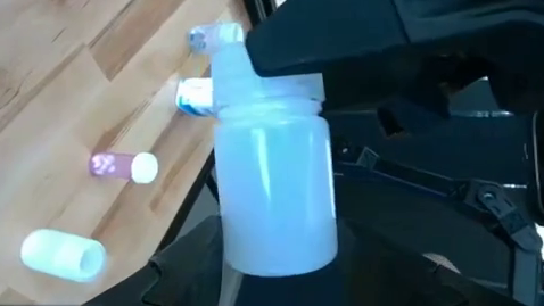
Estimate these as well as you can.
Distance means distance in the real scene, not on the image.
Pixel column 196, row 60 from pixel column 444, row 98, distance? -> I'd say 0.395m.
So how far away from us is pixel column 33, row 163 in this picture? -> It's about 0.282m away.
For pixel column 82, row 218 and pixel column 191, row 162, whose distance to the camera is larger? -> Pixel column 191, row 162 is farther.
From the camera, how far is pixel column 16, row 6? -> Roughly 0.266m.
